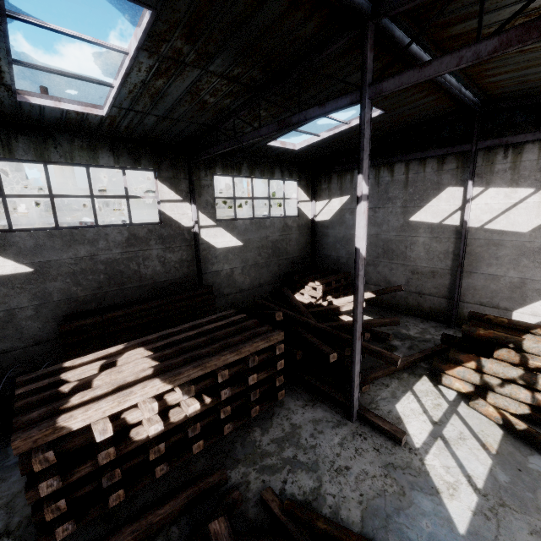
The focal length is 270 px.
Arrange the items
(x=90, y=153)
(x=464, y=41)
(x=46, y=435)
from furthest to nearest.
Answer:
(x=90, y=153) → (x=464, y=41) → (x=46, y=435)

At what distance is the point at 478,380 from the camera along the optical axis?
7098 mm

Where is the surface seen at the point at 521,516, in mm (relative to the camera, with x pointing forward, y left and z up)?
(4562, -4242, -4156)

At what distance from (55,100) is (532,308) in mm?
16456

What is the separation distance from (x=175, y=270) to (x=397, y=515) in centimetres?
1013

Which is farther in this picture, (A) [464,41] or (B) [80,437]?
(A) [464,41]

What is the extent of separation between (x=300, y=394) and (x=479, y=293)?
28.3 ft

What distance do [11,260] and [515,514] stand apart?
13.2 m

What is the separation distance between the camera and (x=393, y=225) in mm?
13078

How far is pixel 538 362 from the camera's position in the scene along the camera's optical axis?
21.3 ft

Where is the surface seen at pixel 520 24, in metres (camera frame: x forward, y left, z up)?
(3.55, -3.28, 3.22)

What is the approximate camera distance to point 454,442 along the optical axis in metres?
6.04

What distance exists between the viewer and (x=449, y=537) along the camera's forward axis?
14.2ft

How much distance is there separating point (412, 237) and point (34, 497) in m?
14.1

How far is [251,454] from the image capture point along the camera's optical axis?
233 inches

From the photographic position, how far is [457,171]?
1081 centimetres

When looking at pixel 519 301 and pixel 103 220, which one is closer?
pixel 519 301

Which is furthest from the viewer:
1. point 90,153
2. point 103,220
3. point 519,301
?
point 103,220

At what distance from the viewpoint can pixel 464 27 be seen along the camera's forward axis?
5414mm

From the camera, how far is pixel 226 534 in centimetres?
340

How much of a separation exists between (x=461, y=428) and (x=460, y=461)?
1043 mm

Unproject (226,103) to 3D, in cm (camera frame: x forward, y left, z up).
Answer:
(793, 130, 489)

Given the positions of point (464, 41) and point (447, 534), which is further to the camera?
point (464, 41)
